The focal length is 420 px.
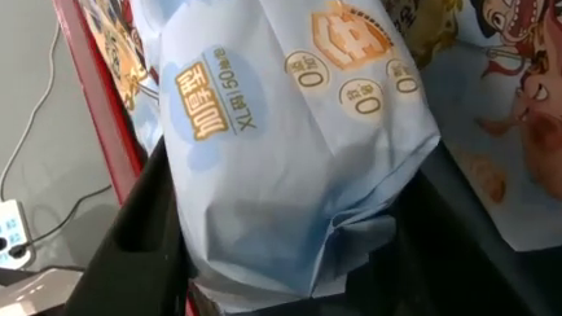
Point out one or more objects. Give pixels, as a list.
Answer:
- pack (294, 102)

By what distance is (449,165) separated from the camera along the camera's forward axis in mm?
200

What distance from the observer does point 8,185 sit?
109.9 cm

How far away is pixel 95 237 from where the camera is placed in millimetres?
1059

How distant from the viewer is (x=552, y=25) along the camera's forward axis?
0.131 metres

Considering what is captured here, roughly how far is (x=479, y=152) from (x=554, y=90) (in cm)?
4.4

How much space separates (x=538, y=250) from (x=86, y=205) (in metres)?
1.099

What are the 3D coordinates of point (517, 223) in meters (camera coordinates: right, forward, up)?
(0.092, 0.176, -0.025)

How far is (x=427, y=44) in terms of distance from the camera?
182mm

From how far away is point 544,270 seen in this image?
0.614 feet

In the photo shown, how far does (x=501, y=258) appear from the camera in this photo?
19.3cm

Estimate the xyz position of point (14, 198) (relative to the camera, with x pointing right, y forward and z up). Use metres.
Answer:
(-0.719, 1.086, -0.112)

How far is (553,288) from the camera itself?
0.185 m
